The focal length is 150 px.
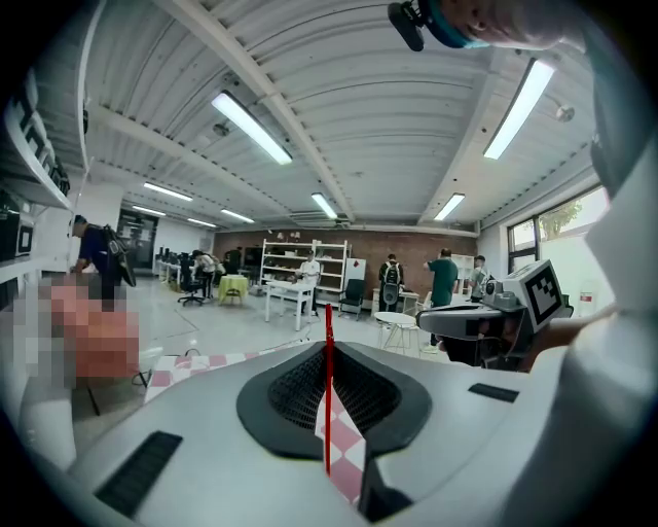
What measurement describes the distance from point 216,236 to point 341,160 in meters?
5.799

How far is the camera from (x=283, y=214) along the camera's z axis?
454.5 cm

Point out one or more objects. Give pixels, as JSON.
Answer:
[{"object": "thin red star stick", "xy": [327, 392]}]

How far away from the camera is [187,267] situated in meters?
2.717

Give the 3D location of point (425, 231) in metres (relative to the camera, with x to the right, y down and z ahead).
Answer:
(2.729, -0.947, 3.908)

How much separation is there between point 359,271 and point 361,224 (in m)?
1.400

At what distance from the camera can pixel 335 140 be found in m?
1.777

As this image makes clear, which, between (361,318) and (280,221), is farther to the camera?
(280,221)

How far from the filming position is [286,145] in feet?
6.345

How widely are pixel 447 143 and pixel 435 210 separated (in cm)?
217.2

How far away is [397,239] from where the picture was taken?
428.8 centimetres

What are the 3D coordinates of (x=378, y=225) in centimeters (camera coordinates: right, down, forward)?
(145.6, -111.3, 426.2)

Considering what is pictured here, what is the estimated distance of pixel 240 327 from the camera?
234.6cm

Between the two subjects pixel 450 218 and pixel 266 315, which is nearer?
pixel 266 315

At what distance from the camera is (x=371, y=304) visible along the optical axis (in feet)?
14.255

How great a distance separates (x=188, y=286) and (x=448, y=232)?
6659 millimetres

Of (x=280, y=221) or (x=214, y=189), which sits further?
(x=280, y=221)

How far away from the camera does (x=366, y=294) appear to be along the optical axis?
4.406 meters
